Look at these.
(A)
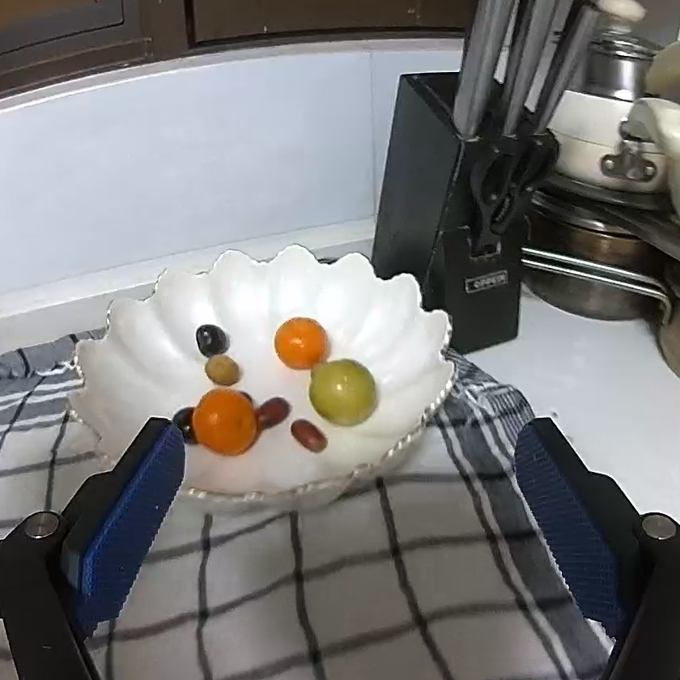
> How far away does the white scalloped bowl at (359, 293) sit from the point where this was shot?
It's about 44.7 centimeters away.
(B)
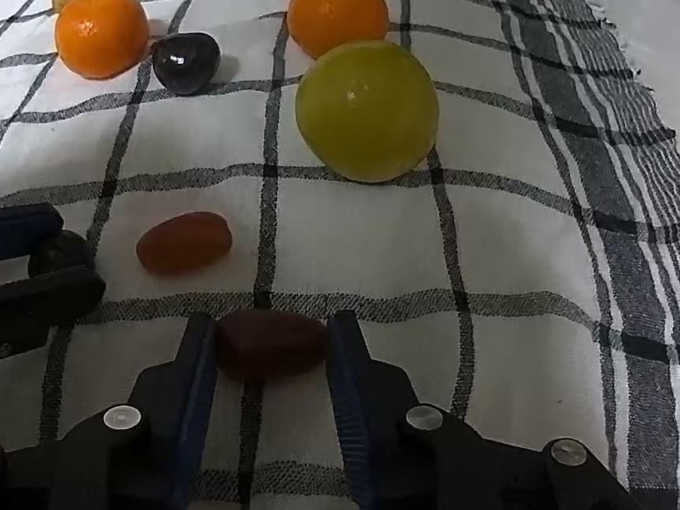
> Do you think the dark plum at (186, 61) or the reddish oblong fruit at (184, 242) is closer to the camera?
The reddish oblong fruit is in front.
